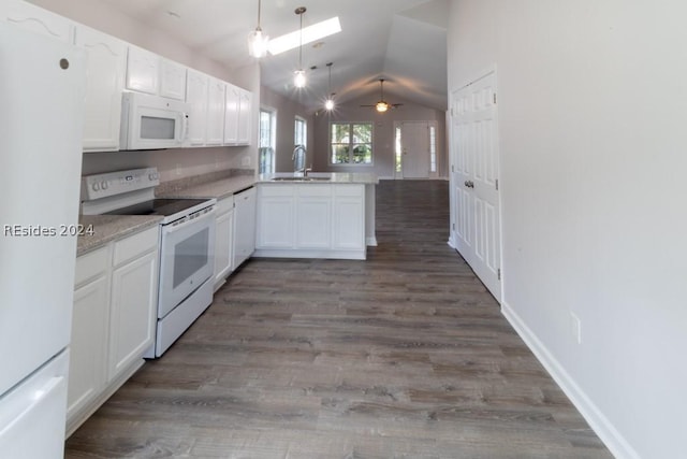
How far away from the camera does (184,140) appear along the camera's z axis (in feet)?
9.83

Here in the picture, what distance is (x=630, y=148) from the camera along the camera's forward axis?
140cm

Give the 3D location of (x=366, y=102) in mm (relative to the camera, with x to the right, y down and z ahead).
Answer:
(830, -4554, 13227)

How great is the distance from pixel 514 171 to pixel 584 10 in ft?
3.69

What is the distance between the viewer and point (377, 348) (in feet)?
7.74

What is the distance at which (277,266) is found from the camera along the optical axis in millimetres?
4125

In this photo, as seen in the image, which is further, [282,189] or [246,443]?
[282,189]

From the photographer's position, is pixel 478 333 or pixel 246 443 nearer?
pixel 246 443

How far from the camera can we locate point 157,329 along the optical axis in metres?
2.19

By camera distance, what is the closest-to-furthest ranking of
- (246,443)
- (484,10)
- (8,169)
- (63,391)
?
(8,169)
(63,391)
(246,443)
(484,10)

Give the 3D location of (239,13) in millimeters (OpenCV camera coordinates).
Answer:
(-991, -2064, 3520)

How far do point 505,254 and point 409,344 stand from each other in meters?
1.14

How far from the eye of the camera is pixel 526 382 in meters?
1.99

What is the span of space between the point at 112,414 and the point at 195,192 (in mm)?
2001

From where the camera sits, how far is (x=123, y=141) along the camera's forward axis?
229 centimetres

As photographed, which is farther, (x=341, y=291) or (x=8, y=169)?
(x=341, y=291)

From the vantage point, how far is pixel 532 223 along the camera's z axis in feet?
7.80

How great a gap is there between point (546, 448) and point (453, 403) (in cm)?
42

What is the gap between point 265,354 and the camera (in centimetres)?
228

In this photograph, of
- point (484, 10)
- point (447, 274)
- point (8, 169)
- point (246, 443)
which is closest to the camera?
point (8, 169)

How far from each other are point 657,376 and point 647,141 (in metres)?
0.83

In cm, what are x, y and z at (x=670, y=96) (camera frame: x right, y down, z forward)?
(107, -44, 121)

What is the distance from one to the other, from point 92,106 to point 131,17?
1.30 meters
